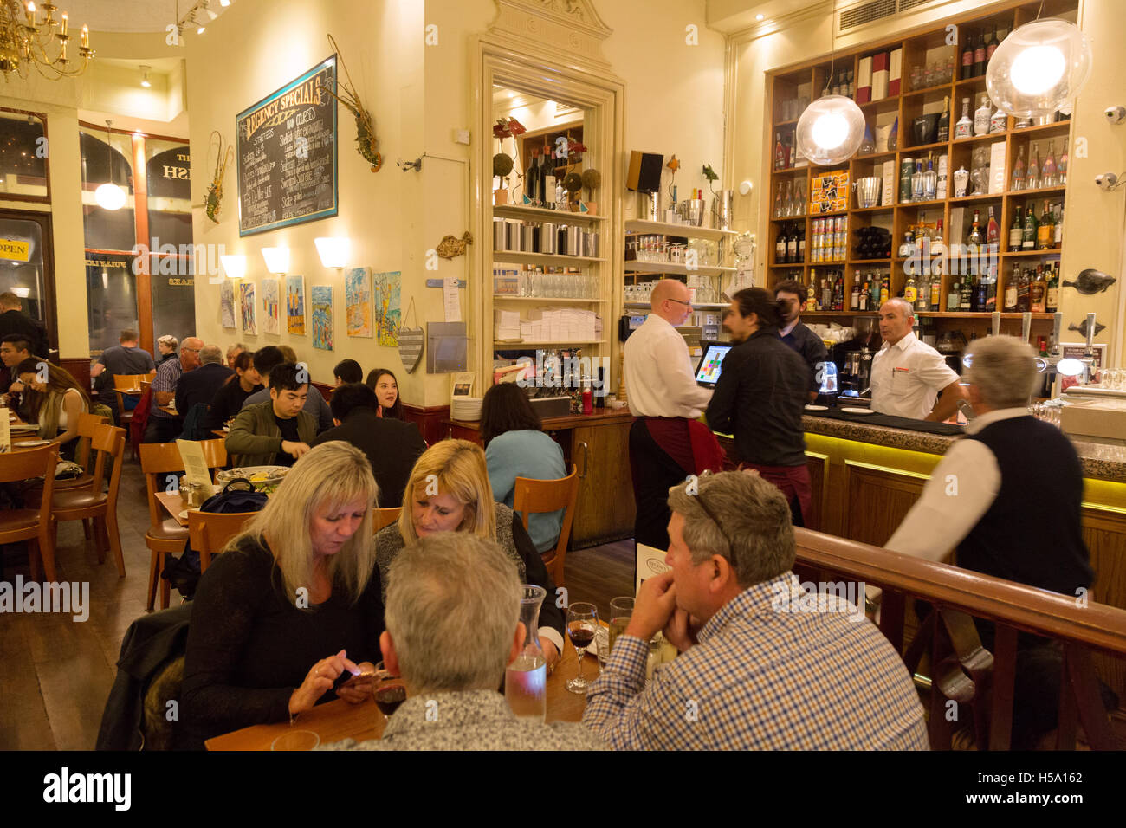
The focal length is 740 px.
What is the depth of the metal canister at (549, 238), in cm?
573.0
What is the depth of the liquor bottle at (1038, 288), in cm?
561.3
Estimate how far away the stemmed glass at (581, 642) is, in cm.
185.1
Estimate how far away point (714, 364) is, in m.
5.473
